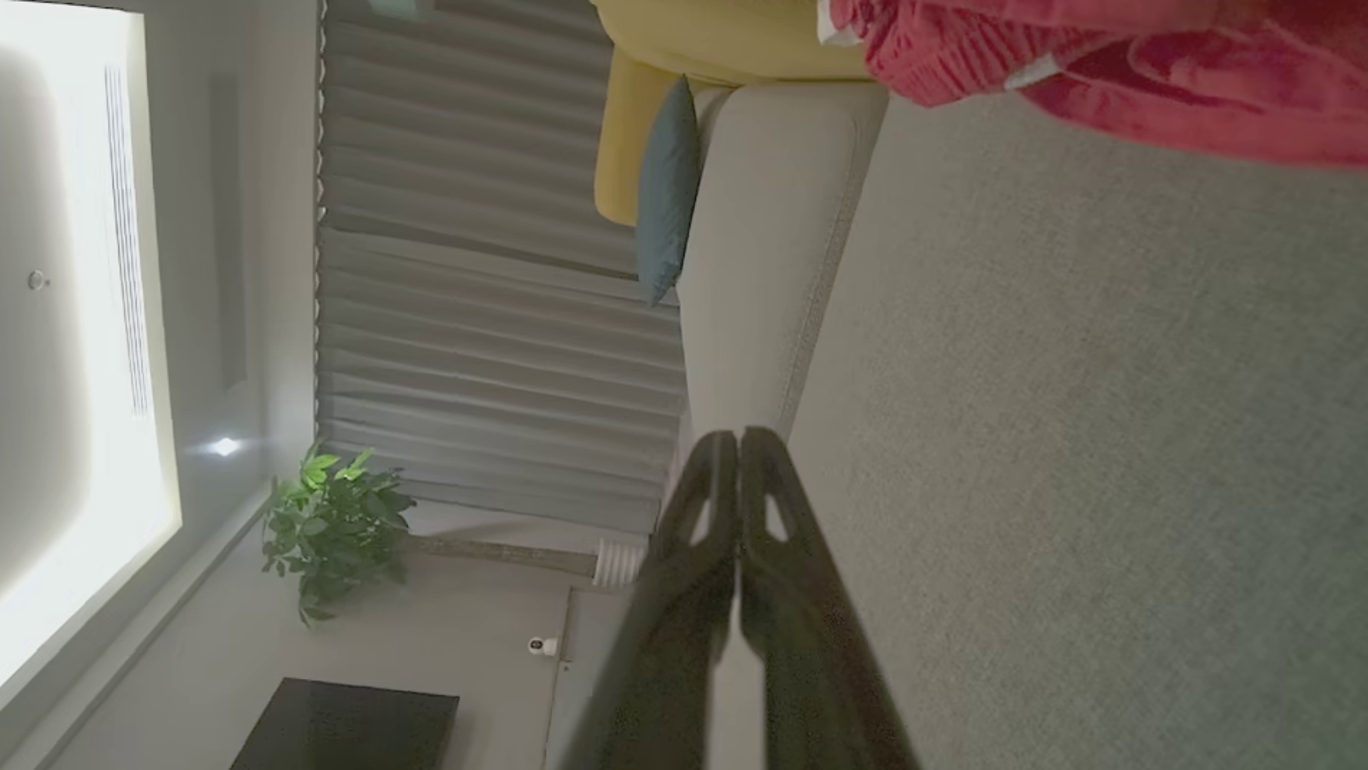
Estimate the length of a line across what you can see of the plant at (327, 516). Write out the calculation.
True size: about 67.0 cm
Edge pixels: (300, 467), (364, 581)
Size in pixels = sqrt((364 - 300)^2 + (581 - 467)^2) = 131 px
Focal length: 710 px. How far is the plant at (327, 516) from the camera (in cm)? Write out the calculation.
Distance = focal length * true size / size in pixels = 710 * 67.0 / 131 = 363.1 cm
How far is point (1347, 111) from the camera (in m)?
0.120
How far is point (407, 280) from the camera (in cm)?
381.3
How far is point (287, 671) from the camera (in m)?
3.010
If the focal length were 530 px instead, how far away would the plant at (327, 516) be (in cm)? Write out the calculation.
Distance = focal length * true size / size in pixels = 530 * 67.0 / 131 = 271.1 cm
